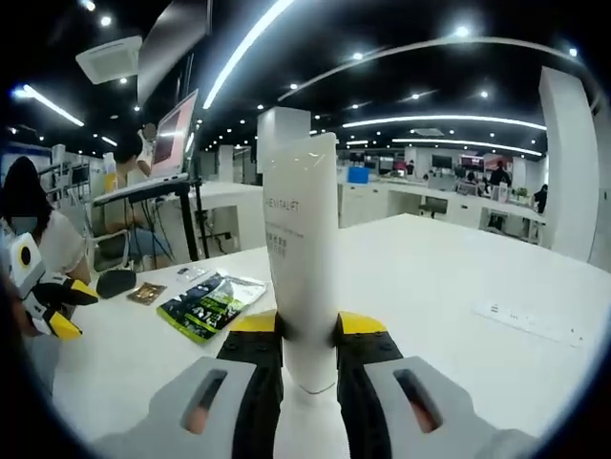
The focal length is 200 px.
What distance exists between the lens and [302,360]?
0.10 meters

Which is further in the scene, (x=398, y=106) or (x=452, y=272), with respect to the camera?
(x=398, y=106)

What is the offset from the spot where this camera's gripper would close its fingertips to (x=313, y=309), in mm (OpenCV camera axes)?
(-9, -16, -38)

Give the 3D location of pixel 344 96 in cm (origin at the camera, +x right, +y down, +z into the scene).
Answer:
(75.5, -281.5, 375.0)

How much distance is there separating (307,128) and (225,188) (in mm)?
3485

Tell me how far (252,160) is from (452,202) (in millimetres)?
4816

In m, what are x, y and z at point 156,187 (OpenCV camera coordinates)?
(-0.369, -0.088, 0.378)

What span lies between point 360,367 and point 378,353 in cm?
1.2

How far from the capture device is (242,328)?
0.276 ft

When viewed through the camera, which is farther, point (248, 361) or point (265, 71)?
point (265, 71)

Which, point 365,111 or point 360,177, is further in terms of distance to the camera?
point 365,111

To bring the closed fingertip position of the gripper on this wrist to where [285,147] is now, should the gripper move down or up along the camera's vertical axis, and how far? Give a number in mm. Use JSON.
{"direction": "up", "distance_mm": 87}

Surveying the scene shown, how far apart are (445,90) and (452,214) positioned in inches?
101.89

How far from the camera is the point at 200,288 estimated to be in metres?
0.29

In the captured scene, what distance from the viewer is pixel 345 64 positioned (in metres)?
2.37

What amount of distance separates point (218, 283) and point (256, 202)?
1647mm

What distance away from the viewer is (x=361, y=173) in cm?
287.3

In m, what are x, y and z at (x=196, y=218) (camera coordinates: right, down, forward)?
(-0.999, -0.054, 1.583)

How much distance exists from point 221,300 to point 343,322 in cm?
23.7

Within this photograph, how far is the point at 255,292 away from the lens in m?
0.30

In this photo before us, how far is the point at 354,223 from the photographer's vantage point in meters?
2.79

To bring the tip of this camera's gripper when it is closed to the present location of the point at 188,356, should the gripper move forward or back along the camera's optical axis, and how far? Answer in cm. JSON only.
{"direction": "forward", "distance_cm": 3.1}

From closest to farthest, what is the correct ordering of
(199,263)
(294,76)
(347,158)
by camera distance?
1. (199,263)
2. (294,76)
3. (347,158)

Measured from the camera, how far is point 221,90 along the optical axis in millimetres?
3247

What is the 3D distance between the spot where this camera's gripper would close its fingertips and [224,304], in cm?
19.7

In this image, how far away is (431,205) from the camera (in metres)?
2.80

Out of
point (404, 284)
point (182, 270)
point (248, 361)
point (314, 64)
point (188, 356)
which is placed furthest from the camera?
point (314, 64)
